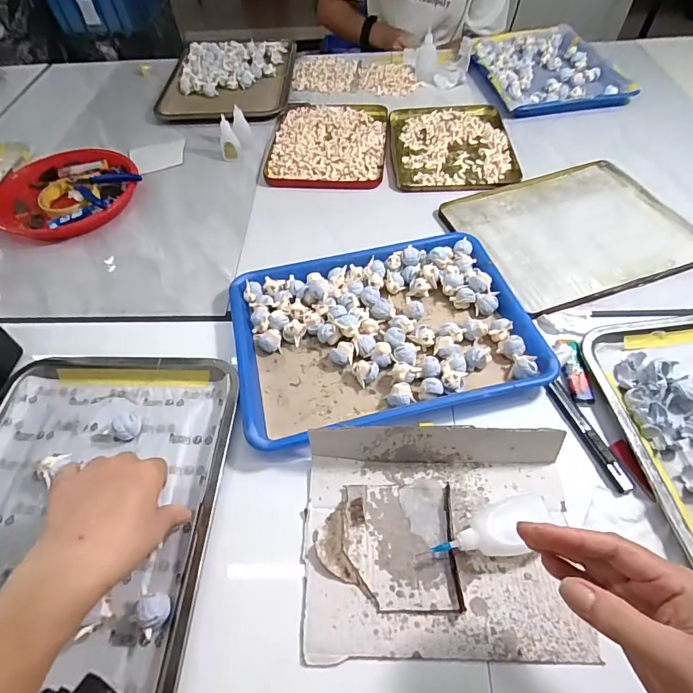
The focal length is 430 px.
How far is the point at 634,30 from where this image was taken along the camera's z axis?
5.603 feet

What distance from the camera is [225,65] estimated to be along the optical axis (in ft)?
2.93

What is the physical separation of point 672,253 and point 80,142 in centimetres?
97.7

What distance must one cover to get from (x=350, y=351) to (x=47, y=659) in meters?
0.34

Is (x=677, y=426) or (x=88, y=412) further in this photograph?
(x=88, y=412)

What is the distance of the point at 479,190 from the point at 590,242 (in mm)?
174

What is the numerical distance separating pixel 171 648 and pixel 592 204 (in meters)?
0.72

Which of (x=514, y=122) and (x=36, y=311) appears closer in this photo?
(x=36, y=311)

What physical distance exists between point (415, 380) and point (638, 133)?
62.6cm

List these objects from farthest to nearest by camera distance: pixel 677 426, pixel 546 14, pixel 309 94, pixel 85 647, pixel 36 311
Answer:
pixel 546 14 → pixel 309 94 → pixel 36 311 → pixel 677 426 → pixel 85 647

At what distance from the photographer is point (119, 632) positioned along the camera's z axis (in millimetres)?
344

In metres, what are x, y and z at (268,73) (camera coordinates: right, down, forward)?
(-0.163, -0.572, 0.896)

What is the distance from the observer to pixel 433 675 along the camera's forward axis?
322 mm

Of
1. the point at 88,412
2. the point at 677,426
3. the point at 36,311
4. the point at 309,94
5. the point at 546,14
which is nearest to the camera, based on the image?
the point at 677,426

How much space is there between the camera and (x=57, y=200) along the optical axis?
67.8cm

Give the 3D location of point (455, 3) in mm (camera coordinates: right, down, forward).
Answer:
(247, -778, 969)

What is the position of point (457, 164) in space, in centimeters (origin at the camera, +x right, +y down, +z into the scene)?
(18.0, -29.6, 69.3)

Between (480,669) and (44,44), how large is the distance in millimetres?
2696

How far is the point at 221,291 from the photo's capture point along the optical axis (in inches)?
22.12

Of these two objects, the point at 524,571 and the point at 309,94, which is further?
the point at 309,94

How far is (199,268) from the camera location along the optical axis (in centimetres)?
58.2

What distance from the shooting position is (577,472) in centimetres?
40.6

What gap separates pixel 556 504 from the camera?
39.0cm
